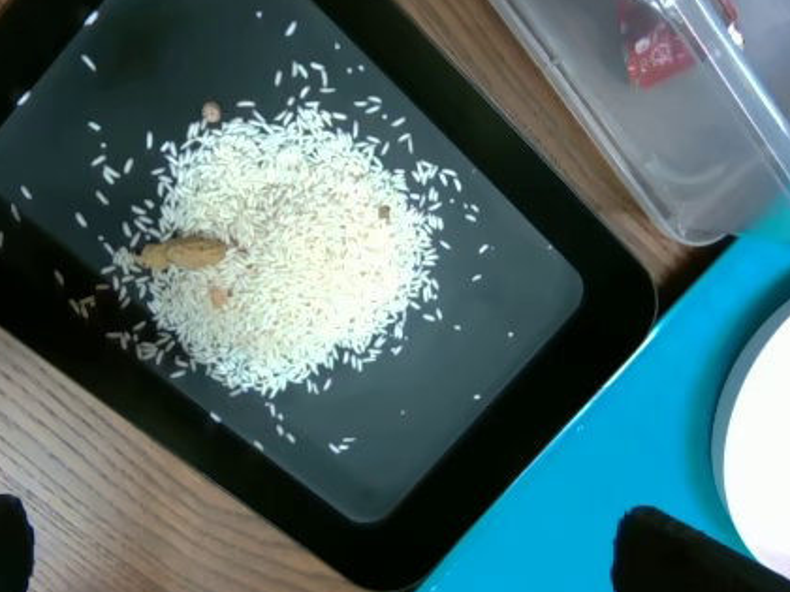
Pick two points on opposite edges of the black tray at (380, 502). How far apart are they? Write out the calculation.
Physical span ~ 26.9 cm
Edge pixels: (7, 8), (537, 453)
Span in pixels = sqrt((537 - 7)**2 + (453 - 8)**2) = 692 px
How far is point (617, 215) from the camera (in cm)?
29.4
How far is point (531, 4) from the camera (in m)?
0.26
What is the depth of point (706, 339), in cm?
30.9
